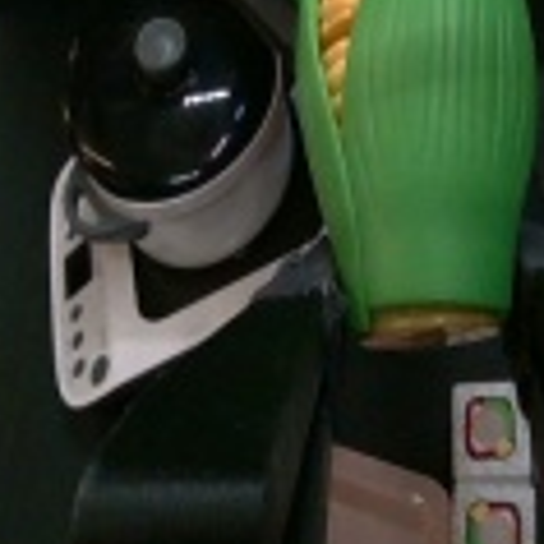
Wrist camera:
(1) Please tell me whether the corn husk at (435, 112) or the point at (527, 541) is farther from the camera.
(A) the point at (527, 541) (B) the corn husk at (435, 112)
Solution: A
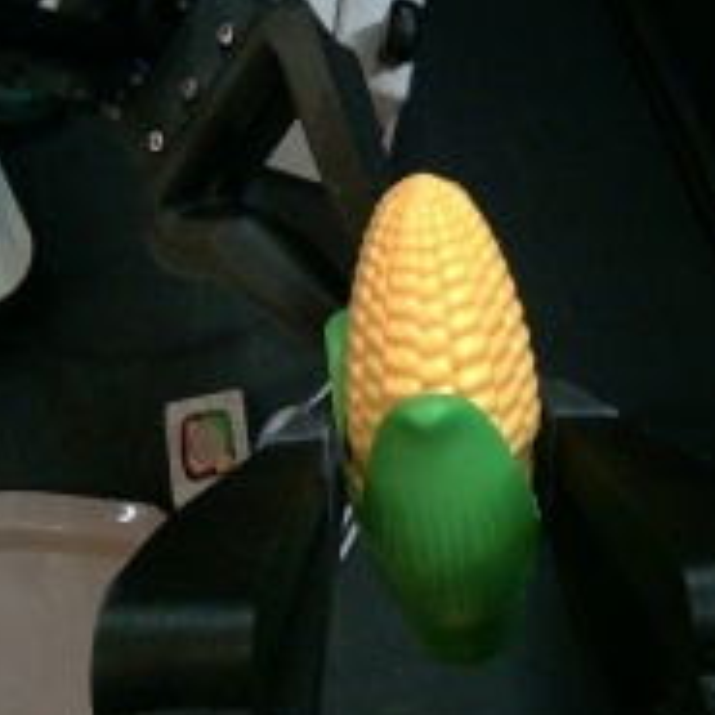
(2) Please tell me whether the point at (202, 655) or the point at (392, 651) is farther from the camera.
(A) the point at (202, 655) (B) the point at (392, 651)
Solution: B
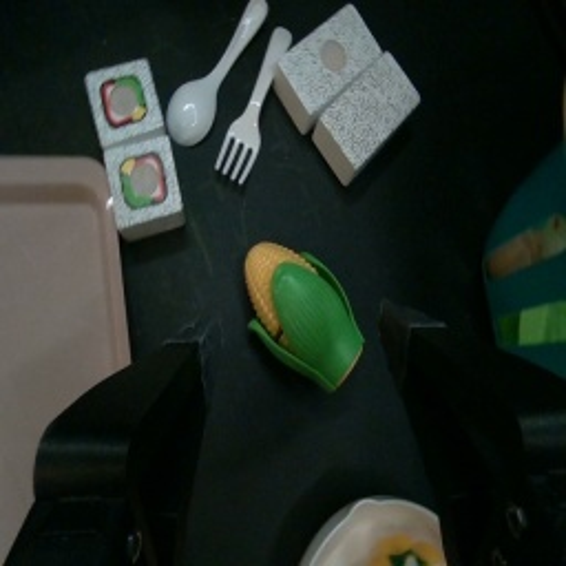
(3) Please tell me whether the white fork at (250, 111) or the corn husk at (304, 312) is farther from the camera.
(A) the corn husk (B) the white fork
Solution: B
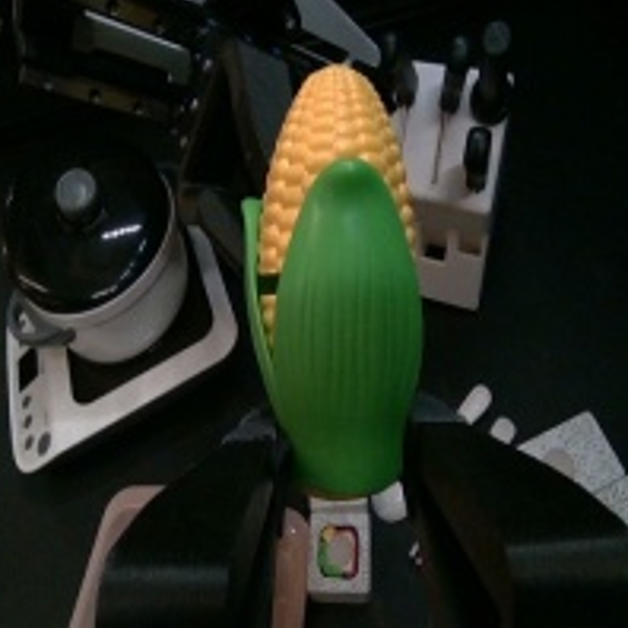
(4) Please tell me whether the point at (477, 521) or the point at (493, 325) is farther from the camera.
(A) the point at (493, 325) (B) the point at (477, 521)
Solution: A
